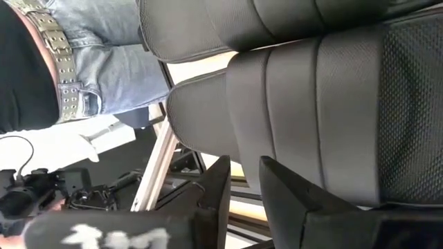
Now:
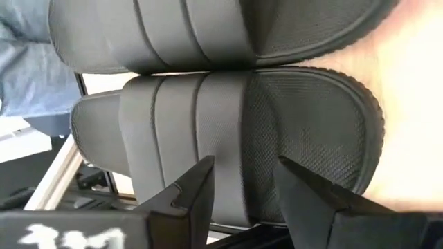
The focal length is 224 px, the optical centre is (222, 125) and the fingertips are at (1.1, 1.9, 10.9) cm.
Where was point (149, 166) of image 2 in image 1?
[257, 143]
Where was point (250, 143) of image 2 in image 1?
[383, 108]
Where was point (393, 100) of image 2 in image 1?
out of view
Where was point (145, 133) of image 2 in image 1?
[255, 109]
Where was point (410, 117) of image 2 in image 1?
out of view
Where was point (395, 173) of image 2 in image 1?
out of view
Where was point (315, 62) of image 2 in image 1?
out of view
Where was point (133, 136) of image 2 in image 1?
[241, 114]
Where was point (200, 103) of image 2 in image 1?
[320, 70]
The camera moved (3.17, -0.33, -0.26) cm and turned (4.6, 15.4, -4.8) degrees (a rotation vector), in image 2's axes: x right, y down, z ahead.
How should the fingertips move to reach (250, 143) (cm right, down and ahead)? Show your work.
In image 1: (383, 108)
Lens distortion: small
Without the rotation = (383, 108) rotated by (-4.6, -15.4, 4.8) degrees = (305, 137)
Shift in x = 305 - 250 = 55 px
Pixels from centre = 305 - 222 = 83 px
Depth = (focal length * move right - pixels from centre * move ahead) / shift = (224 * 3.17 - 83 * (-0.26)) / 55 = (710.08 - (-21.58)) / 55 = 731.66 / 55 = 13.3 cm
Right of the camera = (x - centre x) * depth / focal length = (250 - 222) * 13.3 / 224 = 1.7 cm
Down from the camera = (y - centre y) * depth / focal length = (143 - 125) * 13.3 / 224 = 1.1 cm
Offset = (right, down, depth) - fingertips = (1.7, 1.1, 13.3) - (1.1, 1.9, 10.9) = (0.6, -0.8, 2.4) cm
Between the fingers? no
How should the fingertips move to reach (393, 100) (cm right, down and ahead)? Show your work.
In image 1: out of view, so can't triangulate
Depth by eye: about 11.6 cm
Right of the camera = (x - centre x) * depth / focal length = (393 - 222) * 11.6 / 224 = 8.9 cm
Down from the camera = (y - centre y) * depth / focal length = (100 - 125) * 11.6 / 224 = -1.3 cm
Offset = (right, down, depth) - fingertips = (8.9, -1.3, 11.6) - (1.1, 1.9, 10.9) = (7.8, -3.2, 0.7) cm
Between the fingers? no
